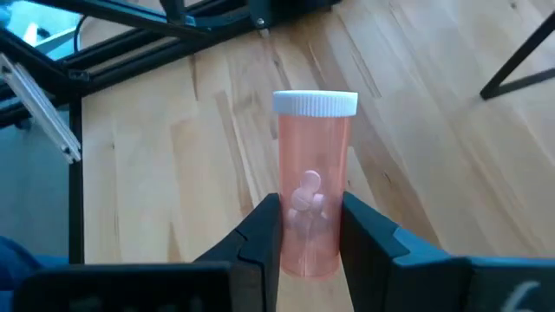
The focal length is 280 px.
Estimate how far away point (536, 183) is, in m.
0.280
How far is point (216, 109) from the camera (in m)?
0.381
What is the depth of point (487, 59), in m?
0.330
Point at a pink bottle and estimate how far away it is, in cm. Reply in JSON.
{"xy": [315, 112], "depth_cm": 8.4}
